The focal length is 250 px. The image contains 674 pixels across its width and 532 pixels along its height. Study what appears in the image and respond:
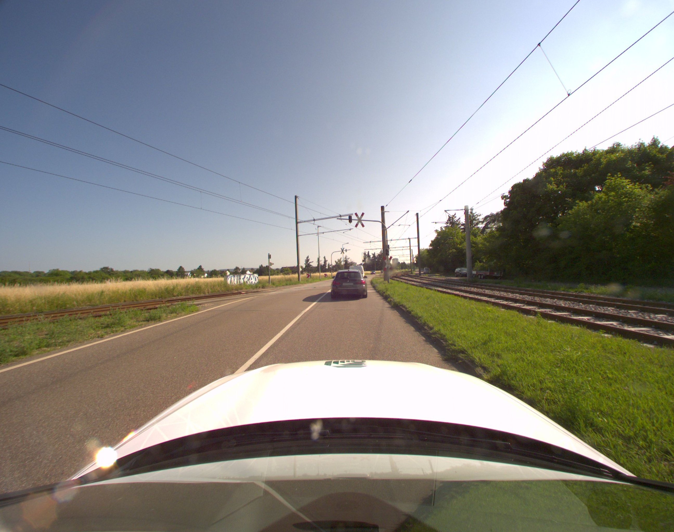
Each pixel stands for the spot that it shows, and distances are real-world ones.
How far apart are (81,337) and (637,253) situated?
84.0ft

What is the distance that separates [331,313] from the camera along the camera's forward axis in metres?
8.50

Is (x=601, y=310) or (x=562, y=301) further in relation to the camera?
(x=562, y=301)

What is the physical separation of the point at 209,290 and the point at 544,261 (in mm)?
28334

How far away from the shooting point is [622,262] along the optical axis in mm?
16527

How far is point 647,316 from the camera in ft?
20.5

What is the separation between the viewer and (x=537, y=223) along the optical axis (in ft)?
79.3

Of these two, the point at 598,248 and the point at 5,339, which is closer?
the point at 5,339

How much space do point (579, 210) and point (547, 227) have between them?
251cm

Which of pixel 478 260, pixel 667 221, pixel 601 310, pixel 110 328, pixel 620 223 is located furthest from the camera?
pixel 478 260

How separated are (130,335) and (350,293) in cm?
797

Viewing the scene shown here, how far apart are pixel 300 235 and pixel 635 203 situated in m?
28.0

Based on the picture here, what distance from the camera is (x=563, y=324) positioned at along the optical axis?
5.79 metres

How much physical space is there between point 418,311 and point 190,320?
6.78 meters

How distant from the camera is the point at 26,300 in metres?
10.9

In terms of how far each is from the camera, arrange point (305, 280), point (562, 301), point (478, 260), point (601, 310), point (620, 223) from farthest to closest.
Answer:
point (478, 260) > point (305, 280) > point (620, 223) > point (562, 301) > point (601, 310)

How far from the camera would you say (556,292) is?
12256 millimetres

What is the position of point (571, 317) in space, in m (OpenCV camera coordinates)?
(6.19, 1.41, 6.78)

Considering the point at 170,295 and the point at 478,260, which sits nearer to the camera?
the point at 170,295

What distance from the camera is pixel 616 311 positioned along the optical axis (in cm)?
725

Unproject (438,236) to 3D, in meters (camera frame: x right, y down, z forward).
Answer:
(21.95, -6.35, 57.36)

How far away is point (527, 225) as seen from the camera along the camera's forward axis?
24.6 m

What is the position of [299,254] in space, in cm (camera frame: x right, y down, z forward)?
(-524, -126, 3093)
